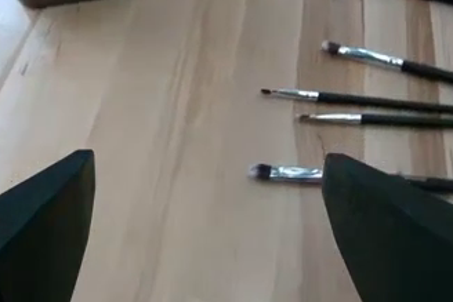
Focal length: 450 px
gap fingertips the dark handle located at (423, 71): 0.237 meters
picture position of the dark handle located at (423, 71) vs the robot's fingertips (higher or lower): higher
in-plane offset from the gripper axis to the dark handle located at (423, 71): 0.153 meters to the right / 0.023 meters down
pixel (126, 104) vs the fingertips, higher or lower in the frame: higher
